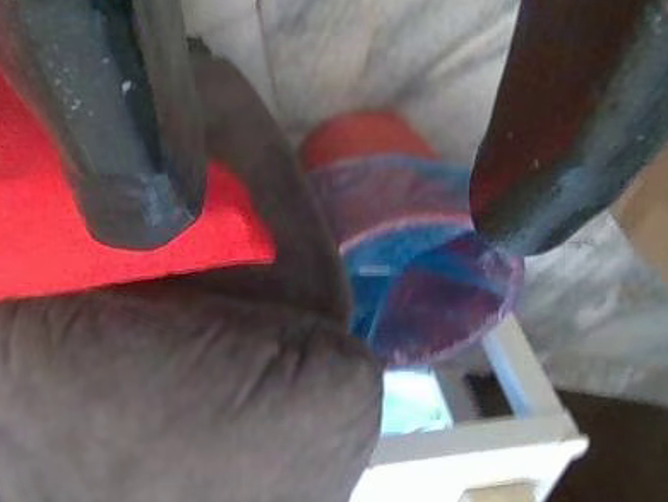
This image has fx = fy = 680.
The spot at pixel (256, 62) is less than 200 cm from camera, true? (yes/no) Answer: Yes.
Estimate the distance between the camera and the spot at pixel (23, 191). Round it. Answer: About 33 cm.
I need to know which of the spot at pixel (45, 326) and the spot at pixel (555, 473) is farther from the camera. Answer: The spot at pixel (555, 473).
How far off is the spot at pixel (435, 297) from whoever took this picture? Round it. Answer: About 88 cm.
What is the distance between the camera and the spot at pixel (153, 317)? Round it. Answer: About 38 cm.
